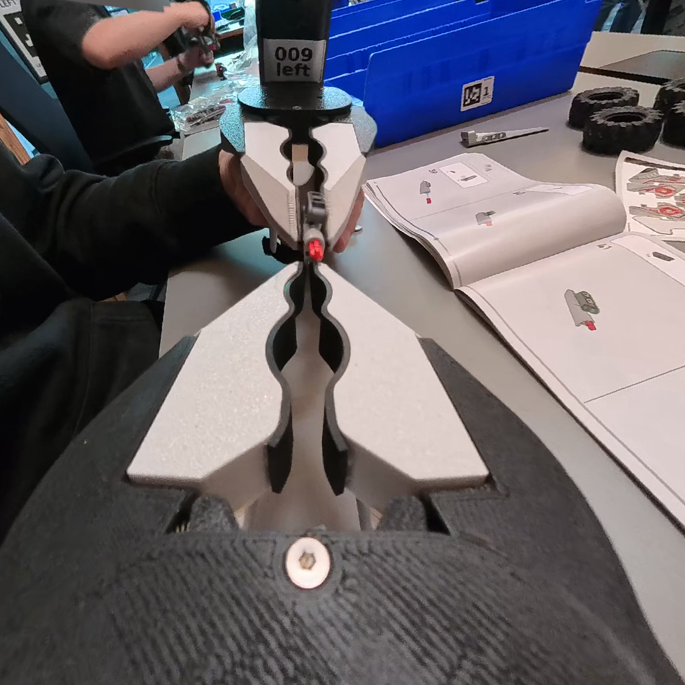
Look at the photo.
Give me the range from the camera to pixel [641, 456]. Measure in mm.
174 mm.
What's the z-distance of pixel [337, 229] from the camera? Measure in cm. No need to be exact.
16 cm.
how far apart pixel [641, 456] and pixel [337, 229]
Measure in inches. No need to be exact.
6 in.
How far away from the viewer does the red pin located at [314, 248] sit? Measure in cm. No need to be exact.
14 cm.
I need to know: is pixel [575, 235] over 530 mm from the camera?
Nope.
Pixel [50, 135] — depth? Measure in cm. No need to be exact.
99 cm.
